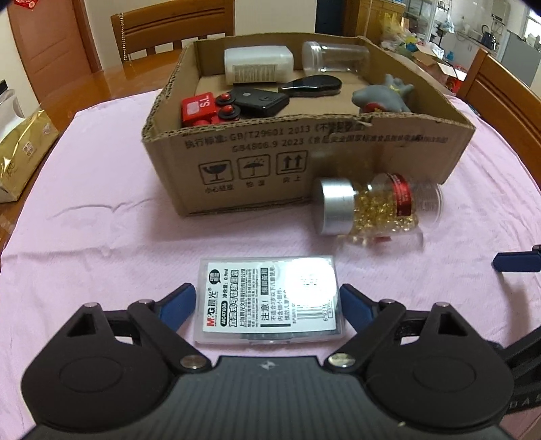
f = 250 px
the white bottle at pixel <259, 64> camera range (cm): 25.2
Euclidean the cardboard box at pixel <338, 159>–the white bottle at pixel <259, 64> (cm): 18.3
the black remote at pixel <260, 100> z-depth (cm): 22.4
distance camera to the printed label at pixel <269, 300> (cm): 13.9
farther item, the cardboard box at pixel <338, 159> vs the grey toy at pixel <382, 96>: grey toy
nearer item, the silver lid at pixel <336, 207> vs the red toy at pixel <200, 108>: silver lid
